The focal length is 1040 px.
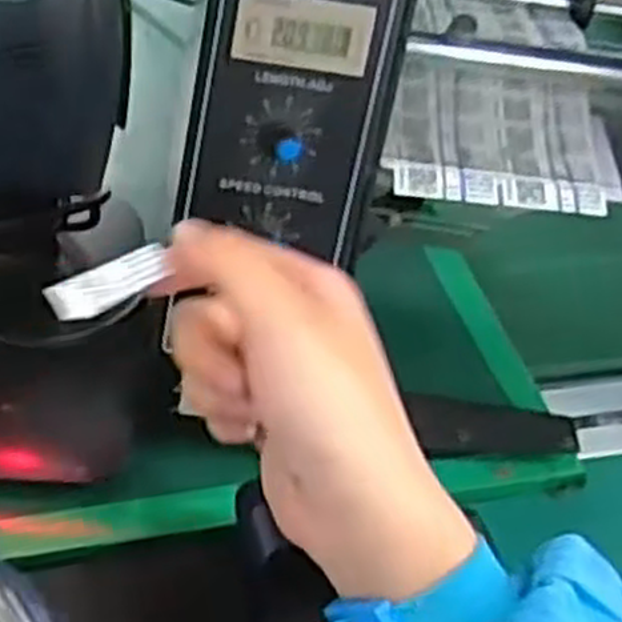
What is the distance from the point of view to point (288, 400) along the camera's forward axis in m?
0.306

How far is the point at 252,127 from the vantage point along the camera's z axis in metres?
0.382

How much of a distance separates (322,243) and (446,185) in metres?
0.050

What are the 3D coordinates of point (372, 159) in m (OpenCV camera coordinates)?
(0.022, -0.056, 0.393)

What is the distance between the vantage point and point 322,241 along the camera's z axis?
1.319ft

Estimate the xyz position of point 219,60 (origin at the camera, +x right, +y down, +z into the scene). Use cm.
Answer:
(-3.3, -8.9, 36.8)

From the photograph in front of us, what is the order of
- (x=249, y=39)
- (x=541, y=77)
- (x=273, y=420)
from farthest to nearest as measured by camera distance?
(x=541, y=77) → (x=249, y=39) → (x=273, y=420)

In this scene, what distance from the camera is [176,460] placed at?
1.415 feet

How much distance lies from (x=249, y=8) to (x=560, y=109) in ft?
0.455

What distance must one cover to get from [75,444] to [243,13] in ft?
0.639

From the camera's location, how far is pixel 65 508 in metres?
0.430

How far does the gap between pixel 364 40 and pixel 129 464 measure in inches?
7.71

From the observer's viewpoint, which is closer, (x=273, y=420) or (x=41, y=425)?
(x=273, y=420)

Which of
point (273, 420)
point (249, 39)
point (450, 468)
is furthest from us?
point (450, 468)

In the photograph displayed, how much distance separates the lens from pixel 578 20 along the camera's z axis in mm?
456

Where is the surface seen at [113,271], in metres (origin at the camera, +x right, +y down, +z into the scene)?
(-0.062, -0.013, 0.323)

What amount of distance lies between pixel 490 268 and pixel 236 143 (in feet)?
1.233

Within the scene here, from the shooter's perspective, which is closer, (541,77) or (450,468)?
(541,77)

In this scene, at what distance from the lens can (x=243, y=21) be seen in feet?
1.186

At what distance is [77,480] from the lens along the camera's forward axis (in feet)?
1.422

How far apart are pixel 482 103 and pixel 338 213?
0.246 feet

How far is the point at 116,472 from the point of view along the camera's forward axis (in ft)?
1.421
